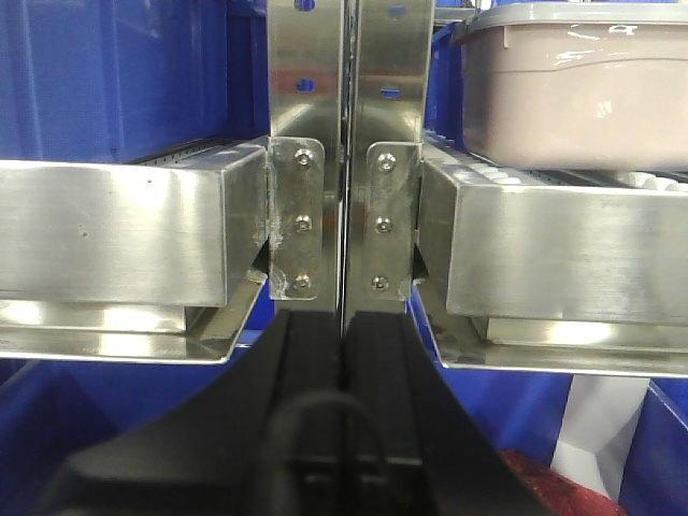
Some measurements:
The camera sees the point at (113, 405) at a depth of 850 mm.
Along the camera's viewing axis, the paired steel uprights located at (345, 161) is 373 mm out.
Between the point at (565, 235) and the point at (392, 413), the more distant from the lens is the point at (565, 235).
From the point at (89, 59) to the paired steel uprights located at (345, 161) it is 178 mm.
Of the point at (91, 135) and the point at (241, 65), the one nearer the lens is the point at (91, 135).
